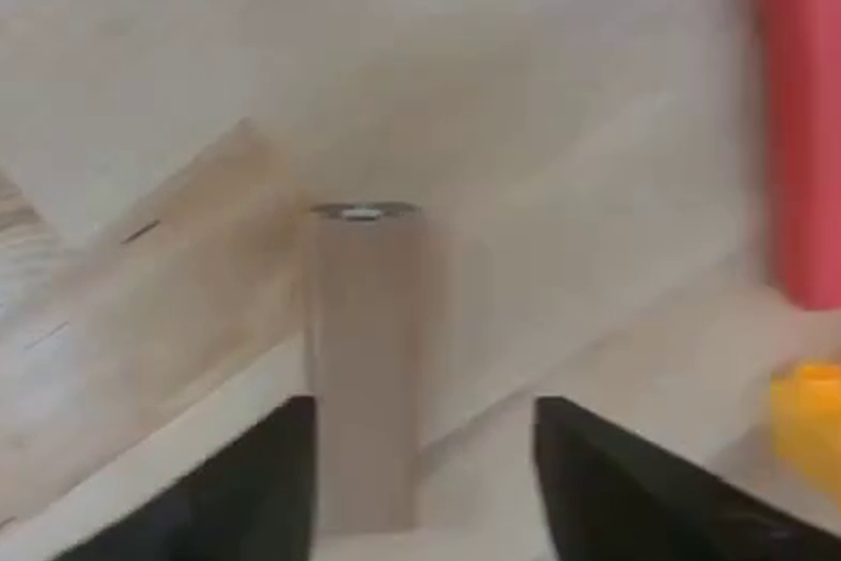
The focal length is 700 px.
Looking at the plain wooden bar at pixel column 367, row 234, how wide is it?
About 2.4 centimetres across.
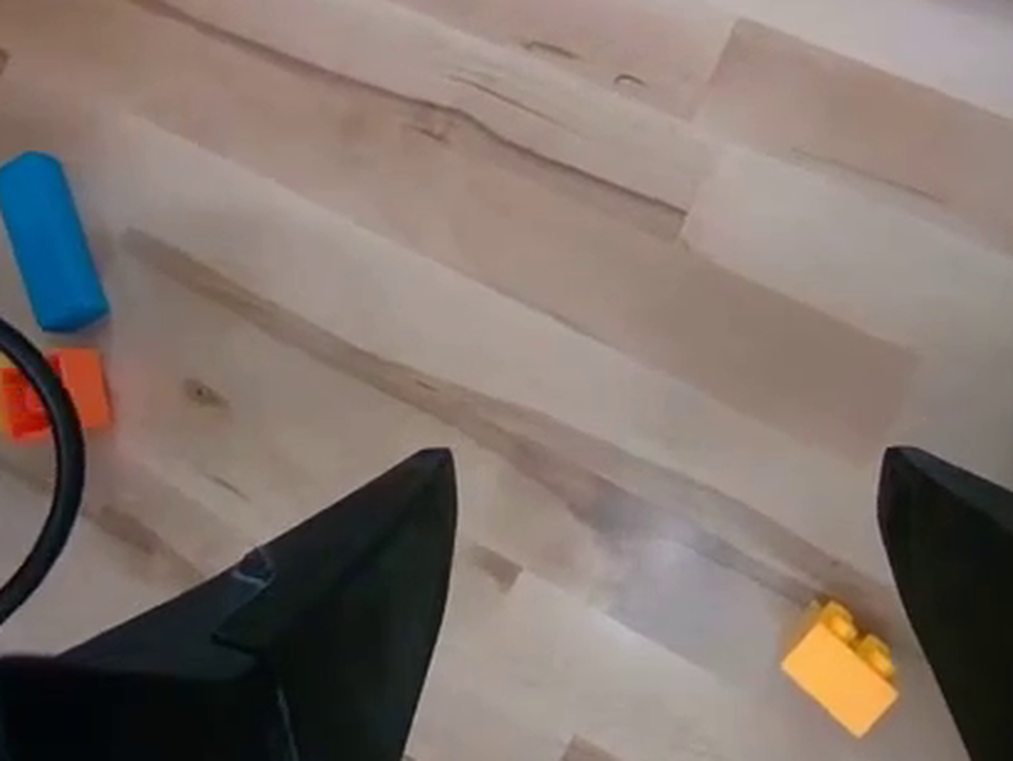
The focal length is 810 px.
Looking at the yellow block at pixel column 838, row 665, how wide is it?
About 3.5 centimetres across.
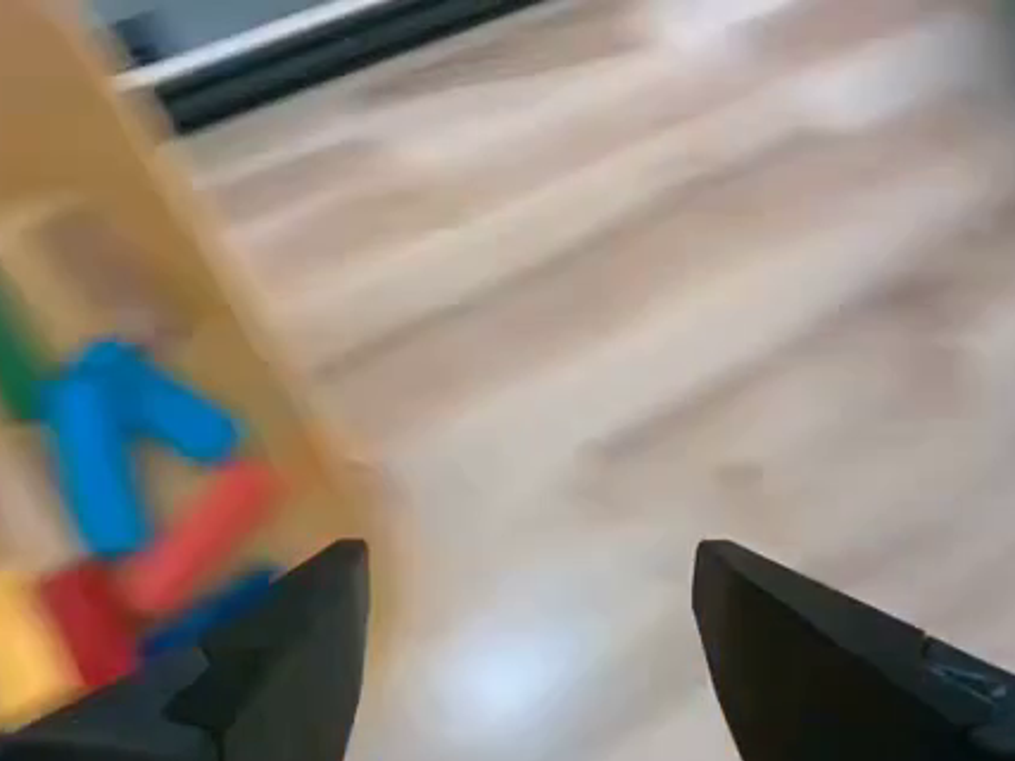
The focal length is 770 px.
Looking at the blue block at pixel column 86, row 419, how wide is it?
About 2.8 centimetres across.
